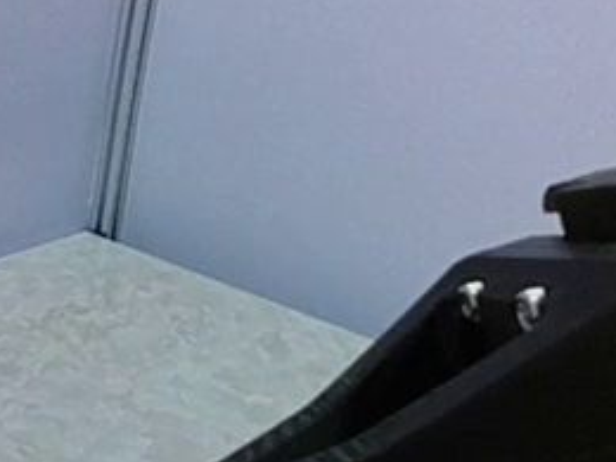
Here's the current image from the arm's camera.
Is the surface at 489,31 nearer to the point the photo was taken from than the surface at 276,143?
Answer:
Yep
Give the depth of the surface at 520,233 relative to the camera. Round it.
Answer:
Approximately 81 cm
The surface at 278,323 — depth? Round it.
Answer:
Approximately 81 cm
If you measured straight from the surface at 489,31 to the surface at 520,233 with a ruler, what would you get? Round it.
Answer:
Approximately 21 cm
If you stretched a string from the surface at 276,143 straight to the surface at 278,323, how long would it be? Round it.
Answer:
Approximately 21 cm
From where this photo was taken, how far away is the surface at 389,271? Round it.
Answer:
Approximately 87 cm
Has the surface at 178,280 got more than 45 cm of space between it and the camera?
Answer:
Yep
